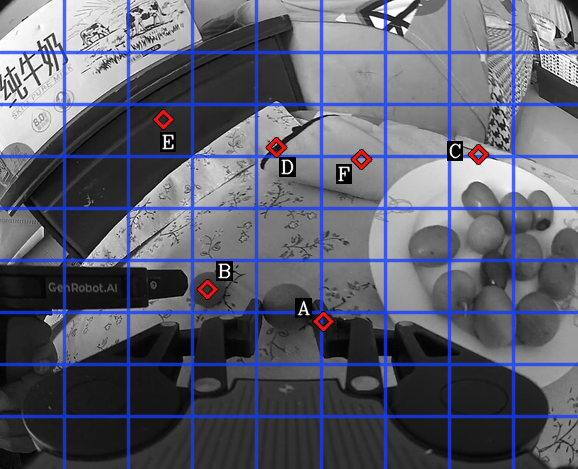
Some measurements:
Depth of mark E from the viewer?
305 mm, roughly.
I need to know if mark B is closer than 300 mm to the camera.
Yes
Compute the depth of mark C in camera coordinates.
Maybe 214 mm.
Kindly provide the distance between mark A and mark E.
approx 332 mm
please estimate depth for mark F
Maybe 244 mm.
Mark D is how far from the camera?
Somewhere near 285 mm.
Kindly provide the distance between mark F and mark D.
It's about 97 mm.
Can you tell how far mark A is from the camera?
105 mm, roughly.
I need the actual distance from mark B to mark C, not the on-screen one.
291 mm or so.
